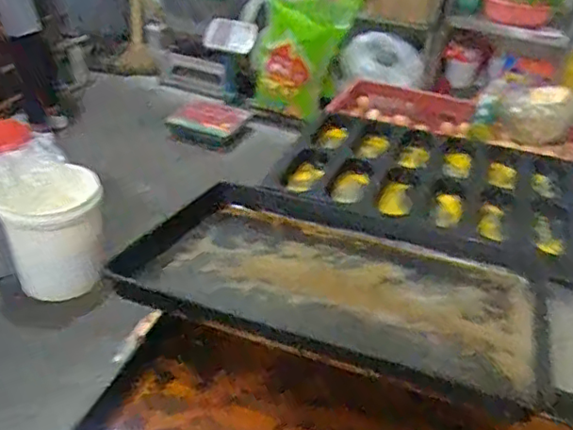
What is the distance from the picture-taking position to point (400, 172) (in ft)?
4.375

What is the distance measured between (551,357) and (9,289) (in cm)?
151.4

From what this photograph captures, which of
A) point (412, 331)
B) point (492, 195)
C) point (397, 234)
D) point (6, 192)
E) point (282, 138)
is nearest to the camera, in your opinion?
point (412, 331)

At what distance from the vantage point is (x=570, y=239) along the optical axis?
3.860 ft

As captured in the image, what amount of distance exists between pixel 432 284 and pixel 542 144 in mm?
740

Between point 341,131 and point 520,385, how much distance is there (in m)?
0.803

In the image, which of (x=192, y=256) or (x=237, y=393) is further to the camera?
(x=192, y=256)

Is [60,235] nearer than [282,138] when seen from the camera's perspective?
Yes

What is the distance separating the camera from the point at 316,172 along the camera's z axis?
124.2 cm

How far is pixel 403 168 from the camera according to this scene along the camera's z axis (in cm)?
135.0

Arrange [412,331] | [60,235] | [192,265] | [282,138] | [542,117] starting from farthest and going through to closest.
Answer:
1. [282,138]
2. [60,235]
3. [542,117]
4. [192,265]
5. [412,331]

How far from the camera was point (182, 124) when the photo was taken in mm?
2905

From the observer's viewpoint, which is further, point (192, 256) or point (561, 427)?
point (192, 256)

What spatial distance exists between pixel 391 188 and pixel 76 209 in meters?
1.083

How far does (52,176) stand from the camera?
1.805 m

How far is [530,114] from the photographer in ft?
5.099

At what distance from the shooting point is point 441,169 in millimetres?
1359

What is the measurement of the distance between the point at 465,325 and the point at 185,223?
54.4 centimetres

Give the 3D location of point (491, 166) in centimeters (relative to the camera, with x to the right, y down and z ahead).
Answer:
(46.6, -11.0, 135.8)

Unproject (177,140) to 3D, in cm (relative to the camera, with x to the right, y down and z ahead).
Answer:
(-53.1, -36.5, 291.4)

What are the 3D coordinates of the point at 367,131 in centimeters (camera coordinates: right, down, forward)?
(19.9, -20.6, 147.4)

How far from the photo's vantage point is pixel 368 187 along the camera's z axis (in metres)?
1.262

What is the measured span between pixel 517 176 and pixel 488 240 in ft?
0.948
